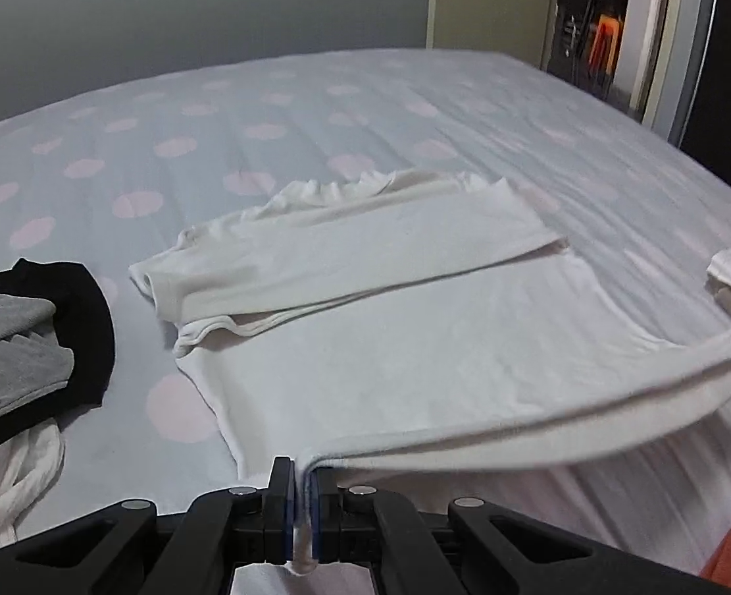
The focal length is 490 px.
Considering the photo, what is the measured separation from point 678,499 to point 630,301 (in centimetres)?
24.9

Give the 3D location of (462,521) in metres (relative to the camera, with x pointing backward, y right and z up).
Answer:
(-0.086, 0.020, -0.043)

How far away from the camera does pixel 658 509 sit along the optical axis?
12.61 inches

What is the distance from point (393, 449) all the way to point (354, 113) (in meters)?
0.802

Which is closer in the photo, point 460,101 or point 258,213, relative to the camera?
point 258,213

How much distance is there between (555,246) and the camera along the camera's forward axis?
571mm

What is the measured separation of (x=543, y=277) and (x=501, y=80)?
2.710 ft

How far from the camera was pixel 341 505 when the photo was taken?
105 mm

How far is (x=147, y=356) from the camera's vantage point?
0.401m

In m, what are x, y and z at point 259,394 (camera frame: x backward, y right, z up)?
(-0.379, -0.085, -0.077)

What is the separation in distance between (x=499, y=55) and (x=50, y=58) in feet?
5.304

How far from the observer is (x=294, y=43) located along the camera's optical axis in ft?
5.908

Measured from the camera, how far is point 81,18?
54.75 inches

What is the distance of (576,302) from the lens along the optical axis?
19.52 inches

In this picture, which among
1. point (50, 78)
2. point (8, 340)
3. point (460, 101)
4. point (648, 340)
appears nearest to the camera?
point (8, 340)

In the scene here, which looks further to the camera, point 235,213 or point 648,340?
point 235,213

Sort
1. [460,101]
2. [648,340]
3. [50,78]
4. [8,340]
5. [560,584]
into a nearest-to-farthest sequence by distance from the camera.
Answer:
[560,584] → [8,340] → [648,340] → [460,101] → [50,78]

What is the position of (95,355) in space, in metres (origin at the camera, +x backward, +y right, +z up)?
(-0.383, -0.240, -0.048)

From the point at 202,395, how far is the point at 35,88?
5.985 feet

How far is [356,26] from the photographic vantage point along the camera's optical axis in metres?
1.846

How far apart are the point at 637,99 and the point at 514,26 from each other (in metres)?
1.208

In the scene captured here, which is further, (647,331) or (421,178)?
(421,178)

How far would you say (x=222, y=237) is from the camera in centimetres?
53.2
